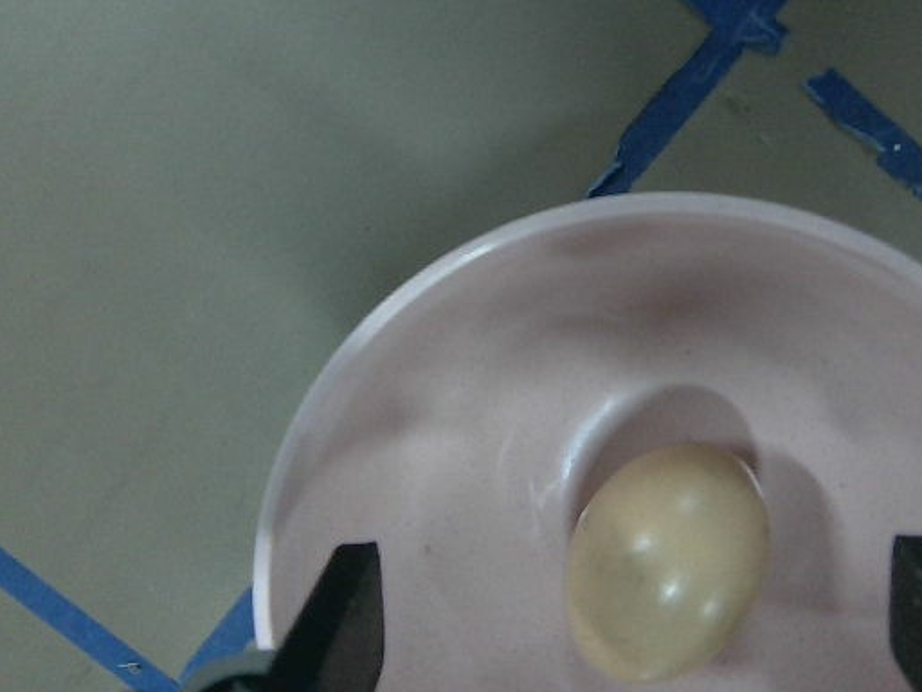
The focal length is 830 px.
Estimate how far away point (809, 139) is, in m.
0.202
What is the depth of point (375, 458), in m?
0.176
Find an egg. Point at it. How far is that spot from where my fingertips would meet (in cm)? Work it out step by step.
Where the fingertips would meet: pixel (629, 562), depth ≈ 16.0 cm
Egg: pixel (670, 539), depth ≈ 17.8 cm
Ahead = object depth − fingertip depth = 17.8 − 16.0 = 1.8 cm
Right of the fingertips ≈ 1.0 cm
Down from the fingertips ≈ 0.2 cm
Straight-line distance = √(ahead² + right² + down²) = √(1.8² + 1.0² + 0.2²) = 2.1 cm
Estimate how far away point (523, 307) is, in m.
0.187
